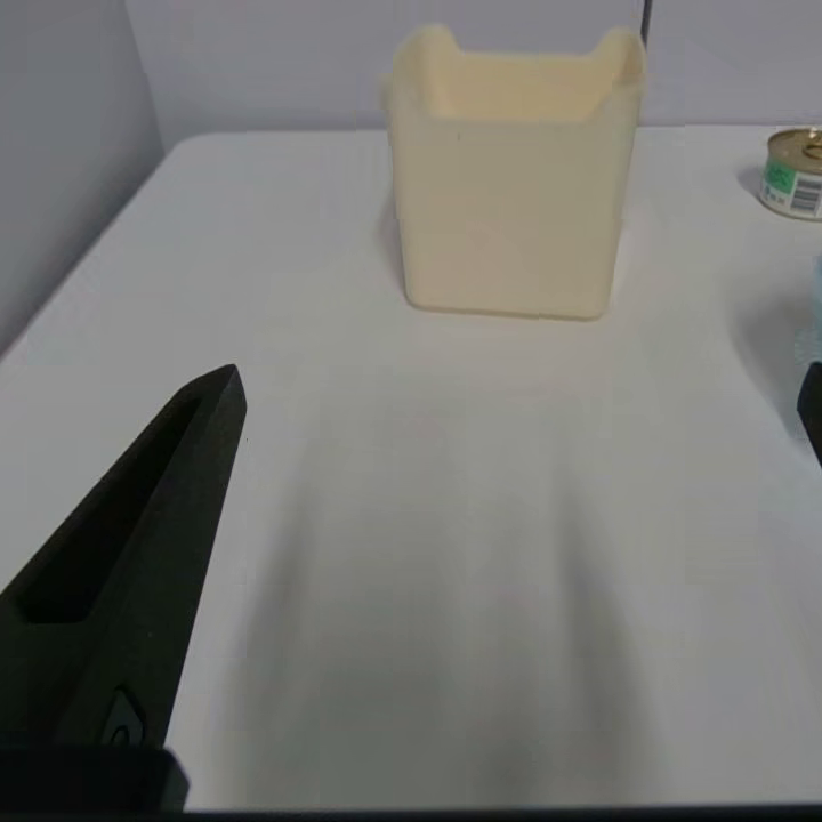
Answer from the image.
1. Test: the bin at pixel column 514, row 123 width greater than 8.6 inches? Return JSON.
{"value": false}
2. For this image, determine the depth of the bin at pixel column 514, row 123. (in inches) Return JSON.
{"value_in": 12.4}
